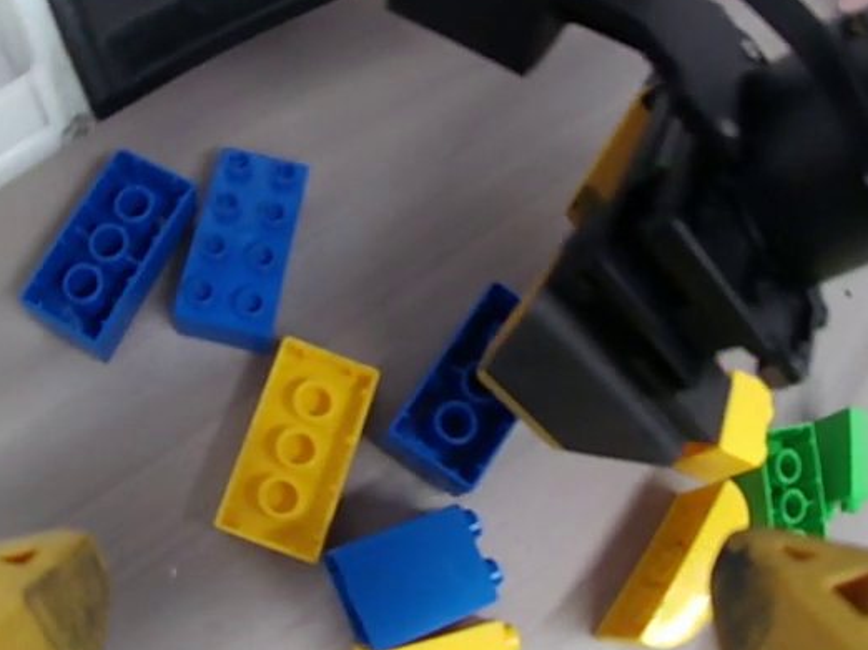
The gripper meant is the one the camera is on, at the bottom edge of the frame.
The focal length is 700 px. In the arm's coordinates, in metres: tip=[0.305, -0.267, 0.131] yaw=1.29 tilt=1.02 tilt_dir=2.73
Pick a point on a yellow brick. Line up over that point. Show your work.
Yellow brick: pixel (305, 433)
Spot straight below the gripper: (313, 600)
Offset right in the image ≈ -0.005 m
Offset up in the image ≈ 0.051 m
Image right, in the arm's axes = (cos(yaw), sin(yaw)) = (cos(1.29), sin(1.29)) = (0.277, 0.961)
Image up, in the arm's axes = (-sin(yaw), cos(yaw)) = (-0.961, 0.277)
Move = offset right × image right + offset up × image up = -0.005 × (0.277, 0.961) + 0.051 × (-0.961, 0.277) = (-0.050, 0.009) m
Target = tip + move = (0.305, -0.267) + (-0.050, 0.009) = (0.255, -0.258) m
Length of the move = √((-0.050)² + 0.009²) = 0.051 m
Lined up to begin with (within 0.02 m)? 0.051 ≥ 0.02, so no
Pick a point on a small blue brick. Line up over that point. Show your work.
Small blue brick: pixel (411, 579)
Spot straight below the gripper: (313, 600)
Offset right in the image ≈ 0.023 m
Offset up in the image ≈ 0.006 m
Image right, in the arm's axes = (cos(yaw), sin(yaw)) = (cos(1.29), sin(1.29)) = (0.277, 0.961)
Image up, in the arm's axes = (-sin(yaw), cos(yaw)) = (-0.961, 0.277)
Move = offset right × image right + offset up × image up = 0.023 × (0.277, 0.961) + 0.006 × (-0.961, 0.277) = (0.001, 0.024) m
Target = tip + move = (0.305, -0.267) + (0.001, 0.024) = (0.306, -0.243) m
Length of the move = √(0.001² + 0.024²) = 0.024 m
Lined up to begin with (within 0.02 m)? 0.024 ≥ 0.02, so no
